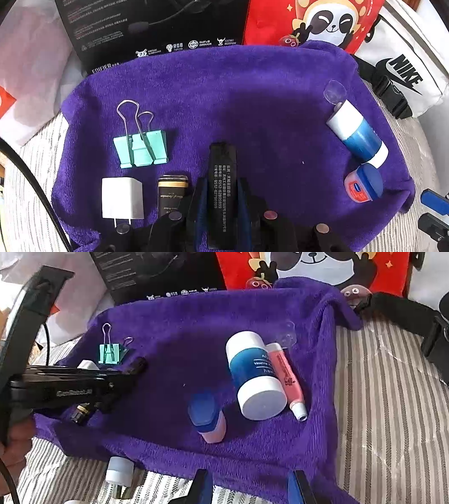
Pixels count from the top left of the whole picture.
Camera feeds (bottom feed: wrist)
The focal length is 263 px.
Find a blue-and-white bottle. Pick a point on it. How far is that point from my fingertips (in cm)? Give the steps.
Where the fingertips would meet: pixel (252, 482), depth ≈ 12.9 cm
Blue-and-white bottle: pixel (256, 374), depth ≈ 19.2 cm
Ahead = object depth - fingertip depth = 19.2 - 12.9 = 6.3 cm
Right of the fingertips ≈ 0.3 cm
Down from the fingertips ≈ -6.3 cm
Distance = sqrt(ahead^2 + right^2 + down^2) = sqrt(6.3^2 + 0.3^2 + (-6.3)^2) = 8.9 cm
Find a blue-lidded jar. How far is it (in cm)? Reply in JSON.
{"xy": [208, 416], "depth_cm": 18.1}
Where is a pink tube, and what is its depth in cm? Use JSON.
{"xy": [288, 377], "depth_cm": 21.5}
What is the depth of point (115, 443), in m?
0.185
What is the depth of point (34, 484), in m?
0.222
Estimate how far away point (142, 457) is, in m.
0.182
